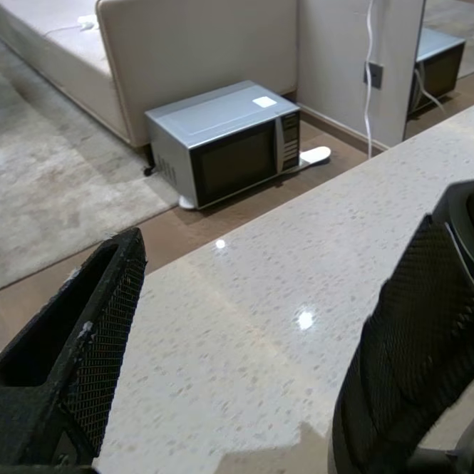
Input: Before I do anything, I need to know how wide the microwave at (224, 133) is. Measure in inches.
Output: About 15.4 inches, judging by the image.
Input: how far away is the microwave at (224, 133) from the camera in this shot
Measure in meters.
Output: Somewhere near 1.512 meters.
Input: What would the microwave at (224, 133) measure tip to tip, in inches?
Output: About 21.7 inches.
